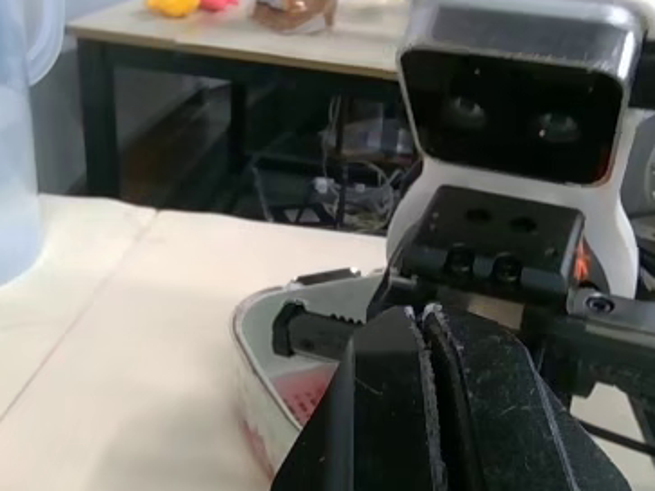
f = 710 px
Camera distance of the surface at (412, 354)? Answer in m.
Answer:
0.076 metres
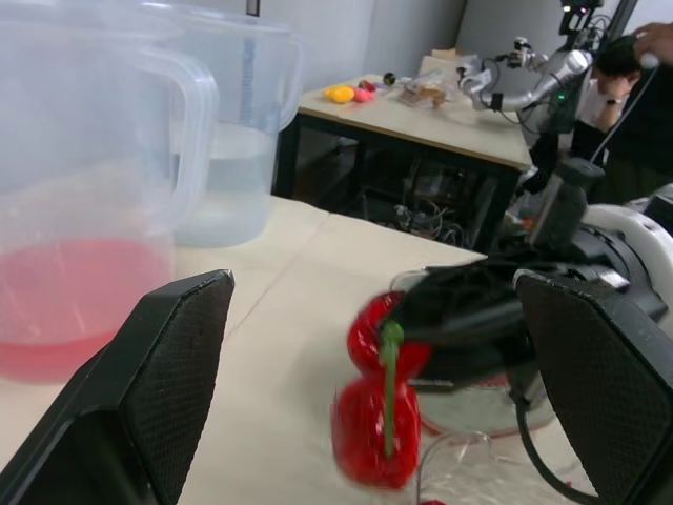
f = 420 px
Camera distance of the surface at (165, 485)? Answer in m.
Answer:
0.064 metres
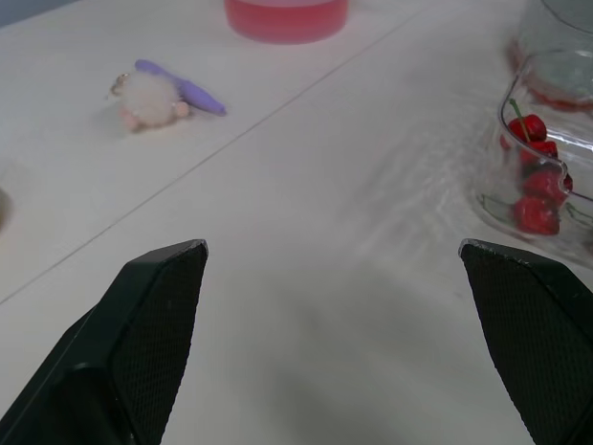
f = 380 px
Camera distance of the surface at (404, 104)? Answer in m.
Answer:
0.374 metres
